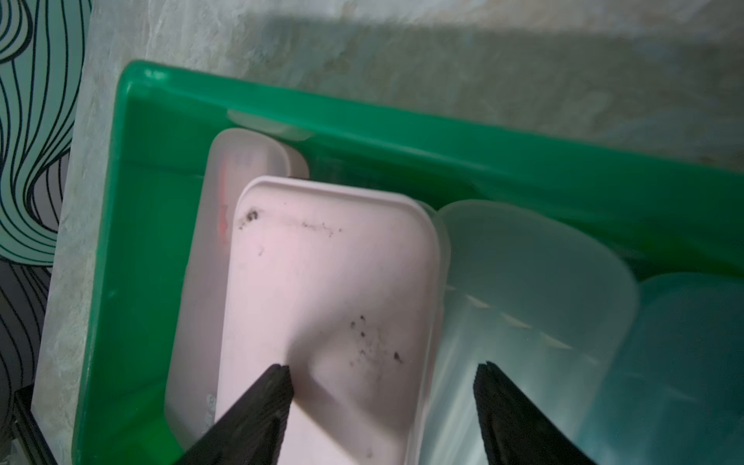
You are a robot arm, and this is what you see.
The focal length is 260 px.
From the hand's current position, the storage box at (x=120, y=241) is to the left.
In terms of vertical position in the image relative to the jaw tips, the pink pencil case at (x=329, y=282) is further up.
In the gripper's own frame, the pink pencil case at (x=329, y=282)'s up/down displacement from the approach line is 3.2 cm up.
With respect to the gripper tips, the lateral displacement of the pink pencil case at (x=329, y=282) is 1.6 cm left.
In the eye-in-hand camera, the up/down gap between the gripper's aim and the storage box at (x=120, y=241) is 1.3 cm up.
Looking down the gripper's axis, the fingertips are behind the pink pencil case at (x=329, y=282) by 1.1 cm.
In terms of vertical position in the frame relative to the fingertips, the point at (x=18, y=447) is further down.
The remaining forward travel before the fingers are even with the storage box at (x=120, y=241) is 7.3 cm.
